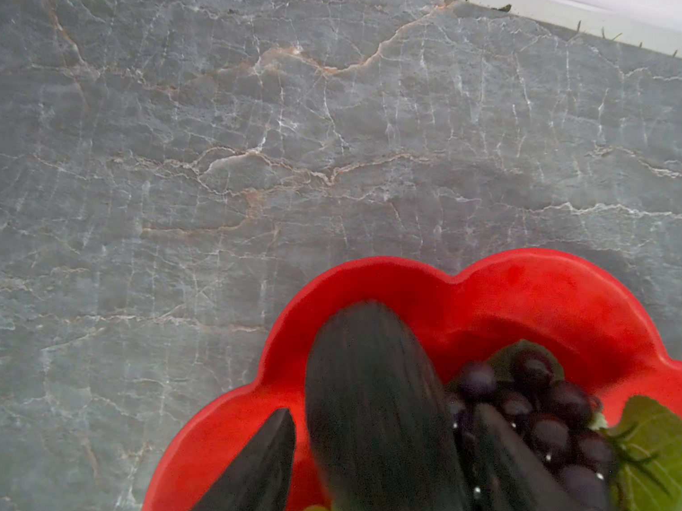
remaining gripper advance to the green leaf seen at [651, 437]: 0.009 m
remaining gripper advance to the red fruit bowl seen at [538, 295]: 0.050 m
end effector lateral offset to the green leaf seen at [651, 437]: Right by 0.104 m
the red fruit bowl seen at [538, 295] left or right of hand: Right
